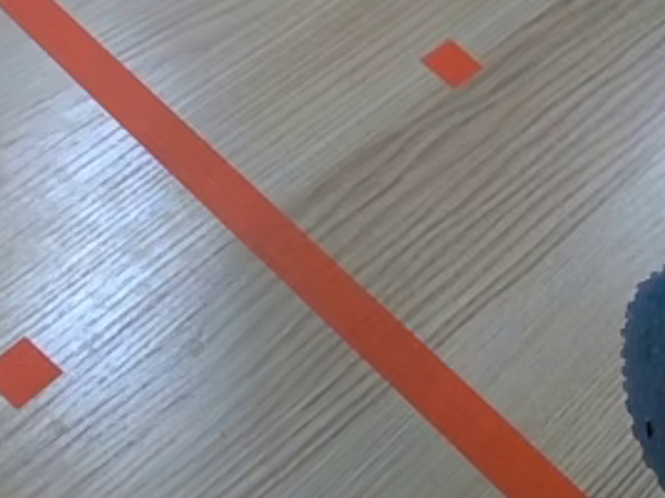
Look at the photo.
Q1. How much distance separates the camera from the point at x=75, y=334?
a) 330 millimetres
b) 172 millimetres
A1. a

Q2. How much distance separates the camera from the point at x=334, y=444?
a) 322 millimetres
b) 167 millimetres
c) 620 millimetres
d) 1193 millimetres
A2. a

Q3. How much distance separates the camera from the point at x=631, y=496?
a) 328 millimetres
b) 467 millimetres
A3. a

Q4. How much distance separates the camera from the point at x=18, y=65?
a) 387 millimetres
b) 551 millimetres
A4. a

Q5. How much distance separates the camera from the point at x=377, y=3?
a) 898 millimetres
b) 430 millimetres
c) 1877 millimetres
A5. b

Q6. How much distance separates the camera from the point at x=419, y=138?
a) 394 millimetres
b) 805 millimetres
A6. a

Q7. Give me the range from the camera to the point at x=163, y=56.
a) 400 millimetres
b) 879 millimetres
A7. a

